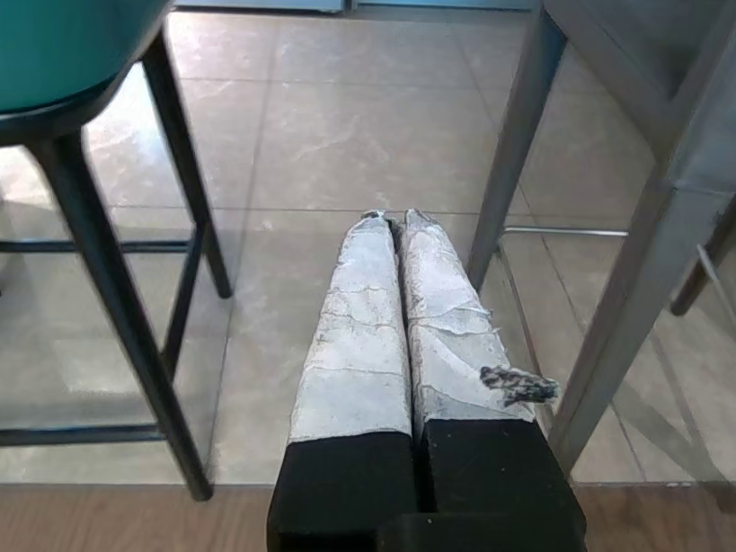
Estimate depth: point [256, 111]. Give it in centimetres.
Point [256, 111] lies at roughly 147.9cm from the camera.
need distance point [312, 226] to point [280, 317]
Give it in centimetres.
In the real scene, point [312, 226] and point [280, 317] are separated by 25.3cm, point to point.
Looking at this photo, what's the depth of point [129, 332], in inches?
Point [129, 332] has a depth from the camera of 22.1in.
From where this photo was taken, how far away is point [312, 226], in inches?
The distance from the camera to point [312, 226] is 45.7in.
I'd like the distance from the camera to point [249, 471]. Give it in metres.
The estimated depth of point [249, 471] from the camera is 0.778m.
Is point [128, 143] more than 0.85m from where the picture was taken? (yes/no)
Yes.
